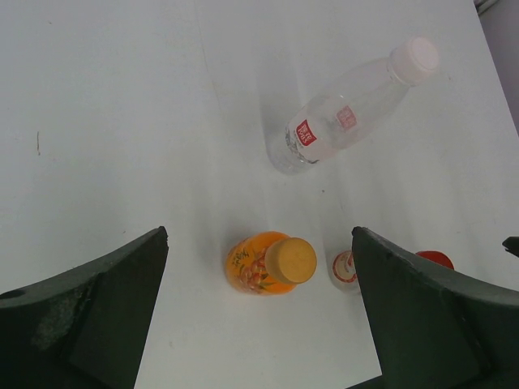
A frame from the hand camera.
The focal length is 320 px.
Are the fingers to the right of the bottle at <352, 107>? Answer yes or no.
no
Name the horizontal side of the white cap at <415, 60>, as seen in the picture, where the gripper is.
left
